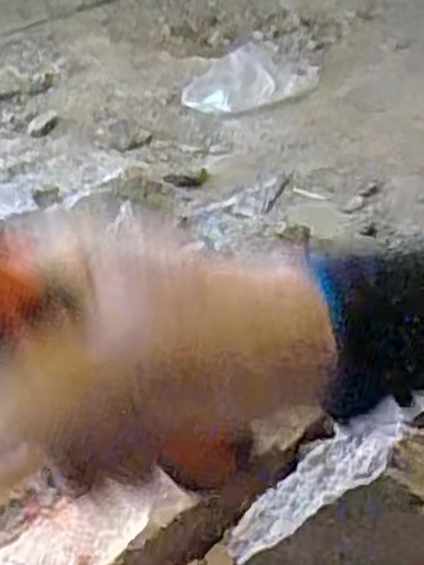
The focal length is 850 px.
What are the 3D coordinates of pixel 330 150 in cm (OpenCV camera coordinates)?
(20.5, -22.9, 150.0)

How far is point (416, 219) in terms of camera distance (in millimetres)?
1285

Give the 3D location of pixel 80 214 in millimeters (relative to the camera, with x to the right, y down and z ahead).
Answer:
(-175, -90, 1143)

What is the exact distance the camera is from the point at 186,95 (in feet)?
5.796

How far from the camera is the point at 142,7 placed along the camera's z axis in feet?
7.780

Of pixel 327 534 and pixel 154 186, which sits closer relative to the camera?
pixel 327 534

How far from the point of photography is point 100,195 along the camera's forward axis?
1170 mm

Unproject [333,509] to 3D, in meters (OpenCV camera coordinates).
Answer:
(0.106, 0.198, 0.735)

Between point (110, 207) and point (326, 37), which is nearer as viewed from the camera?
point (110, 207)

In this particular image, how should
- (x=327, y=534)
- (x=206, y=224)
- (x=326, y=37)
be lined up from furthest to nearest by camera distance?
1. (x=326, y=37)
2. (x=206, y=224)
3. (x=327, y=534)

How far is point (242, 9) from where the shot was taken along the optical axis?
231.6 cm

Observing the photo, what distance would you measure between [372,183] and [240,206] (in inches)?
14.46

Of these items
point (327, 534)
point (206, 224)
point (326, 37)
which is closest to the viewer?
point (327, 534)

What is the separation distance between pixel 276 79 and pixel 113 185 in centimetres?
69.1

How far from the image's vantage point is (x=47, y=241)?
1.115 m

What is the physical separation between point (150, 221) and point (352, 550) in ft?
1.824

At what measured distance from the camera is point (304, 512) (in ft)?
2.478

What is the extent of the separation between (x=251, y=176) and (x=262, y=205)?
1.186 ft

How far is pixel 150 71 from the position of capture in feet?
6.375

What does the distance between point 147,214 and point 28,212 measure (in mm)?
158

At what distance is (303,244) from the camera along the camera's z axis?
40.40 inches

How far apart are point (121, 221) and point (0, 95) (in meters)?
0.877
